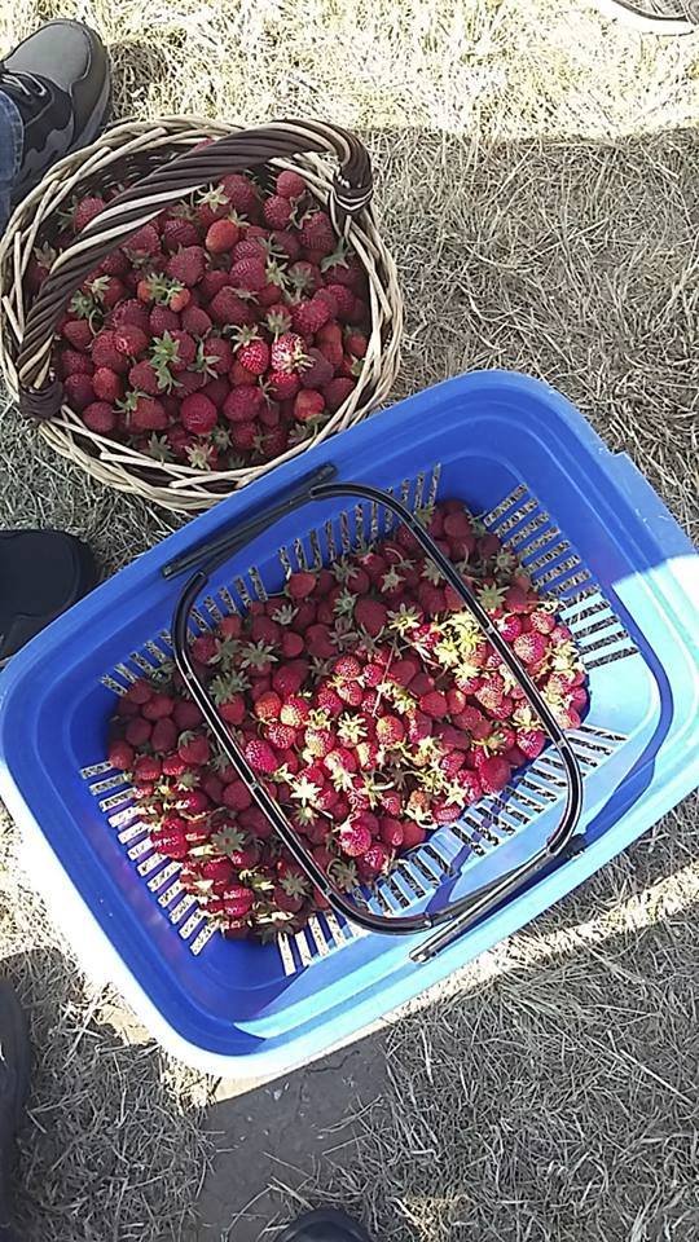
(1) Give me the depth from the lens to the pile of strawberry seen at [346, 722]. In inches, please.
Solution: Maybe 47.9 in.
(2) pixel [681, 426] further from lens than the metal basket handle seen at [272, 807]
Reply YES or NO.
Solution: YES
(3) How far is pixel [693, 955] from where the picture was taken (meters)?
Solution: Pixel [693, 955] sits about 1.328 m away.
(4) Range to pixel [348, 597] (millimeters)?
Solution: Depth: 1230 mm.
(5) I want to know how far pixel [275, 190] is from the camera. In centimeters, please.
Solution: Somewhere near 123.9 cm.
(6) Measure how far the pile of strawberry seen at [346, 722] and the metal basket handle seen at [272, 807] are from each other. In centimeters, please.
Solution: Straight line: 12.8 cm.
